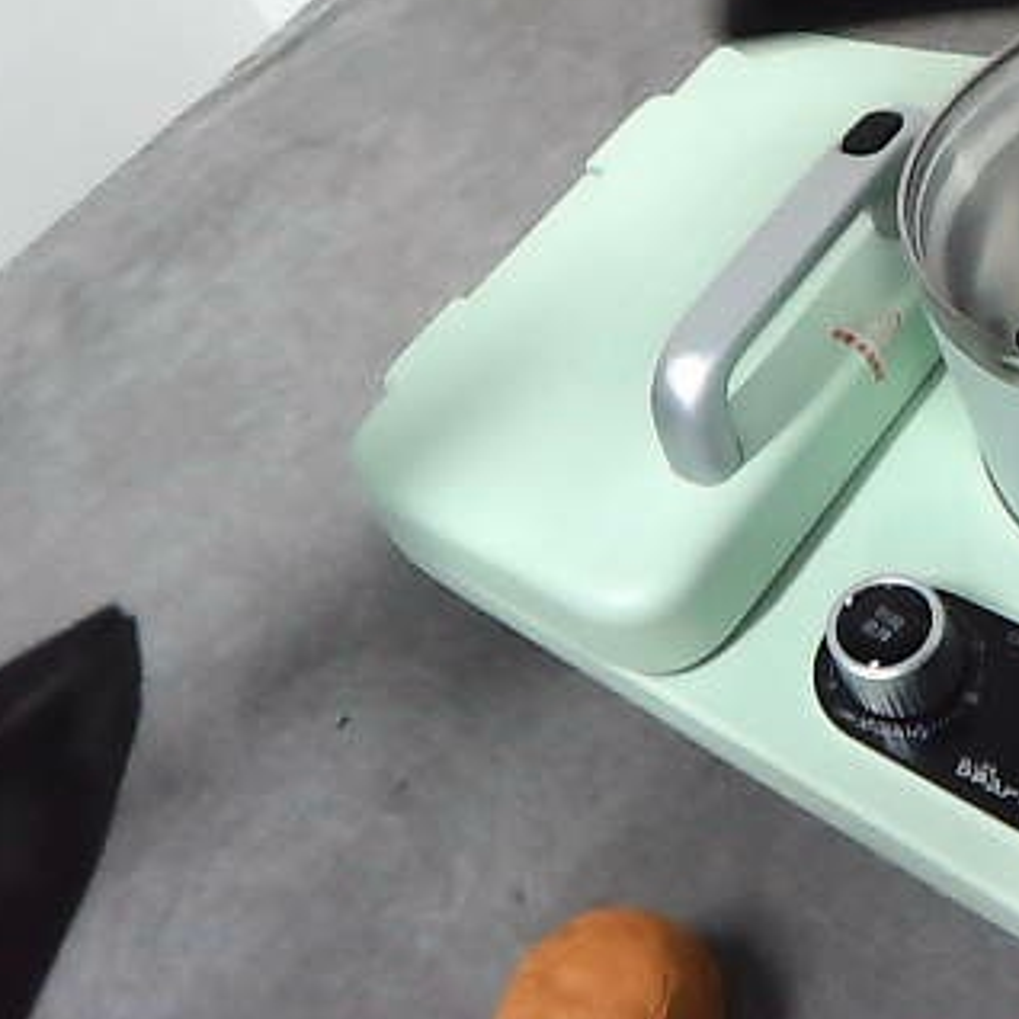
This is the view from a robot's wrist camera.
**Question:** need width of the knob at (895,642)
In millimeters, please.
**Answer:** Something like 34 millimeters.

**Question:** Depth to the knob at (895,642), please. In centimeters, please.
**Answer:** The depth is 38.6 centimeters.

